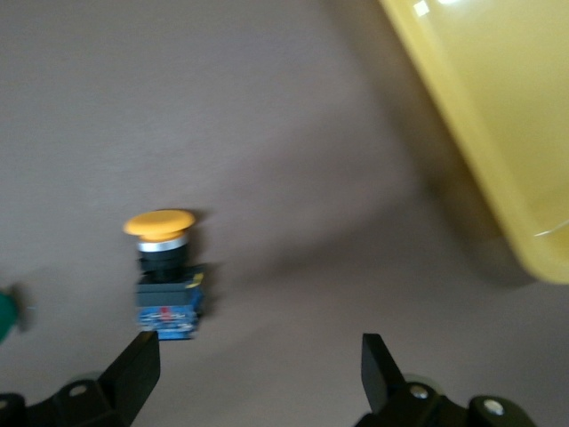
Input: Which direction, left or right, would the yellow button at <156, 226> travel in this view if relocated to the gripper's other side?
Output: right
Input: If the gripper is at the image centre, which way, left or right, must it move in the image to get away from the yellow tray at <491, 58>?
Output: left
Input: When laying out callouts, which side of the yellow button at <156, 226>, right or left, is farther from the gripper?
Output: left
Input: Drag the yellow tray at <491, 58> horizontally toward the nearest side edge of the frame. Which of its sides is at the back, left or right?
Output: left
